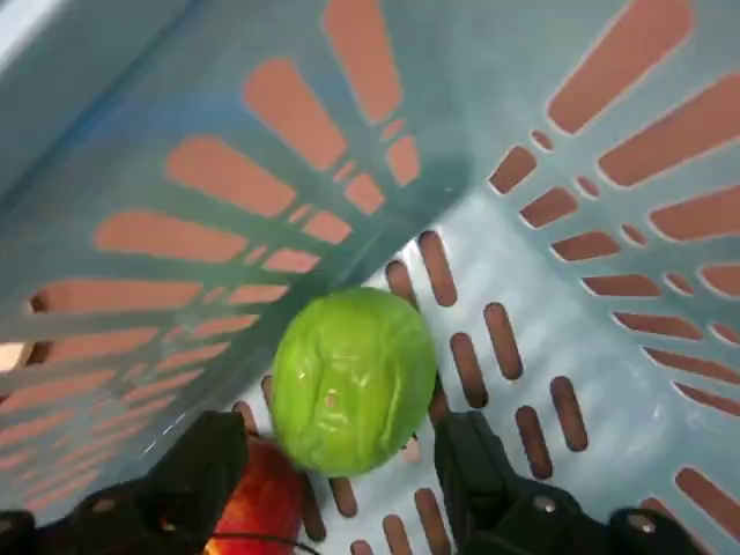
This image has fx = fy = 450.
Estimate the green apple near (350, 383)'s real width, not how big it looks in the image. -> 6.7 cm
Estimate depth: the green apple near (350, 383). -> 15.5 cm
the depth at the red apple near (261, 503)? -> 18.4 cm
